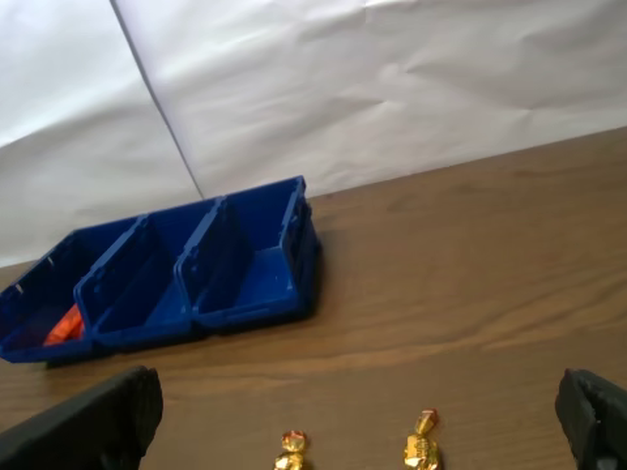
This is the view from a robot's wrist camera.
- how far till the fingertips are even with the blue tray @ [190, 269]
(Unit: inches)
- The blue tray @ [190, 269]: 9.6 inches.
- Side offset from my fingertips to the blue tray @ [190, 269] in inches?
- Around 6.2 inches to the left.
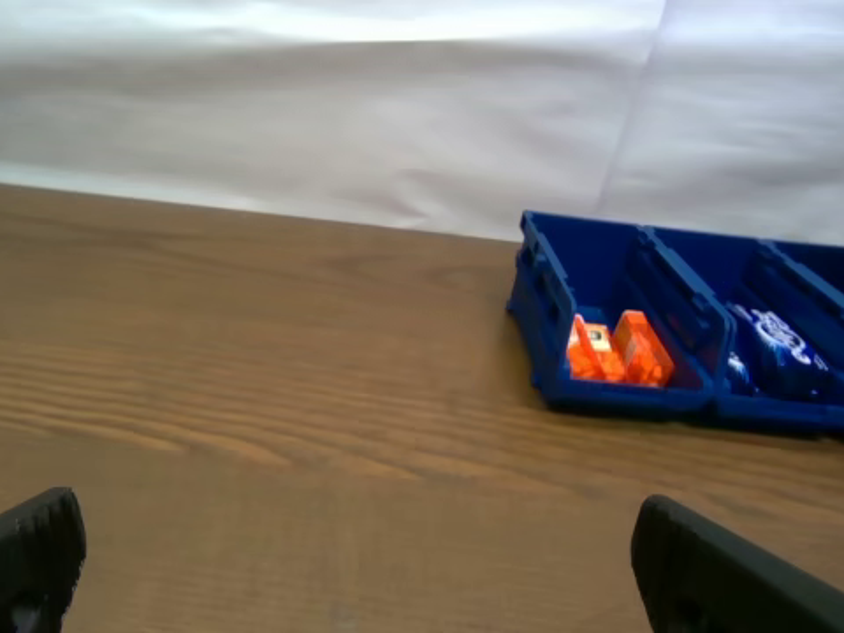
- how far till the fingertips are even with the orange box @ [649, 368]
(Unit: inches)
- The orange box @ [649, 368]: 10.1 inches.
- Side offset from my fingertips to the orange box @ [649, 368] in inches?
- Around 7.1 inches to the right.
